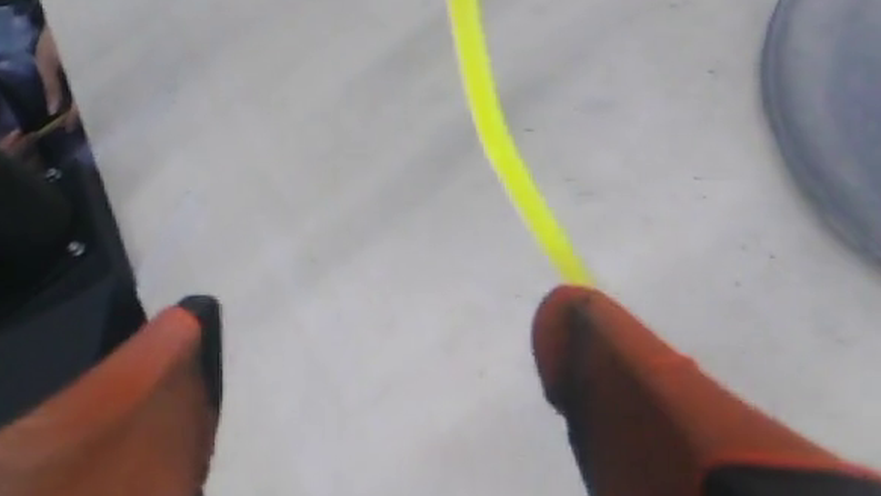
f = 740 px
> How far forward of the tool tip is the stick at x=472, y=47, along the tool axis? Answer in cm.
34.3
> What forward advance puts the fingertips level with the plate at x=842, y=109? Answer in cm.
21.2
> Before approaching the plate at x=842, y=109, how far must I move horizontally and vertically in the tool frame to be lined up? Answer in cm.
right by 19.6, down by 2.6
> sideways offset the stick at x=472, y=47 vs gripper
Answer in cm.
right by 4.7
